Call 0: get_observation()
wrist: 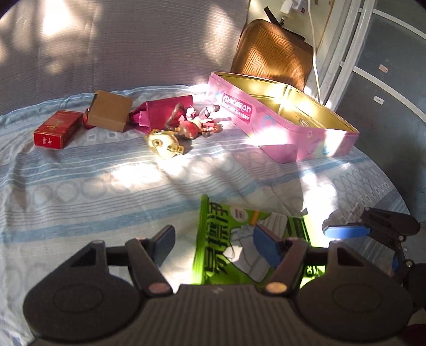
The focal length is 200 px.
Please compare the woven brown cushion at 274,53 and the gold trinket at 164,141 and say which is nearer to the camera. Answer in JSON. {"estimate": "gold trinket"}
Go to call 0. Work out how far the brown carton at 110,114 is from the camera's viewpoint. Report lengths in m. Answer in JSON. {"estimate_m": 0.262}
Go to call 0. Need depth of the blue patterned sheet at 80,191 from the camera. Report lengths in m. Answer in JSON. {"estimate_m": 0.178}
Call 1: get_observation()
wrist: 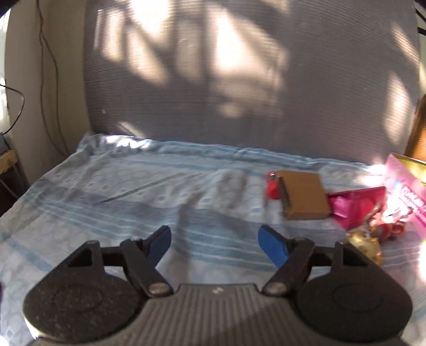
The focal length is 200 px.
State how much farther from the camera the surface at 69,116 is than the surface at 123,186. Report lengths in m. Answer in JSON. {"estimate_m": 0.093}
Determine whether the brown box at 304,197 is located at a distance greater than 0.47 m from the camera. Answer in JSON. {"estimate": false}
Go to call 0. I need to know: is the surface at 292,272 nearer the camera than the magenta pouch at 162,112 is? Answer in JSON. {"estimate": true}
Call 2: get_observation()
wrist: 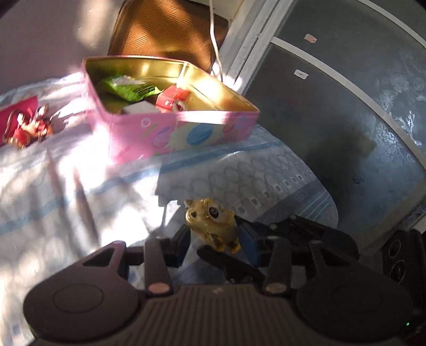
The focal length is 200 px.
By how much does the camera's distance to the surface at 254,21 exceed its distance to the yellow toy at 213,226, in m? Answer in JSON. {"estimate_m": 0.358}
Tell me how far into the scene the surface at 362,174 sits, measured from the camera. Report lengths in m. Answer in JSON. {"estimate_m": 0.441}
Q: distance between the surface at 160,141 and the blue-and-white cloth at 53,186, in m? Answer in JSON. {"estimate_m": 0.154}
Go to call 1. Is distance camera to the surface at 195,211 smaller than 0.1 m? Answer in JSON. {"estimate": false}
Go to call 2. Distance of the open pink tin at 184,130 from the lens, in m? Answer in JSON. {"estimate_m": 0.273}
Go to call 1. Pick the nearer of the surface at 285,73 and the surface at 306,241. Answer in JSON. {"estimate": "surface at 306,241"}
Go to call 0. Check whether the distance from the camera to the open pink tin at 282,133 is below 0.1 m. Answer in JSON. {"estimate": false}
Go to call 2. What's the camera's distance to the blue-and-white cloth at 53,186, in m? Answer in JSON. {"estimate_m": 0.167}
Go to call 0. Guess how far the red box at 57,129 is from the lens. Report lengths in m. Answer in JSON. {"estimate_m": 0.212}
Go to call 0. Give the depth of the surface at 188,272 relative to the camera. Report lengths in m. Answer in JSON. {"estimate_m": 0.149}
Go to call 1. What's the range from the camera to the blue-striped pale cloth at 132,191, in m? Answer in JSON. {"estimate_m": 0.278}
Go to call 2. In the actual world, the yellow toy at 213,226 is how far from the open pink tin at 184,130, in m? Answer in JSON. {"estimate_m": 0.172}
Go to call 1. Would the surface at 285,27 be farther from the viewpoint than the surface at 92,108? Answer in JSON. {"estimate": false}
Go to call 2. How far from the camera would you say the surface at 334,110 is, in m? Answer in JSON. {"estimate_m": 0.444}
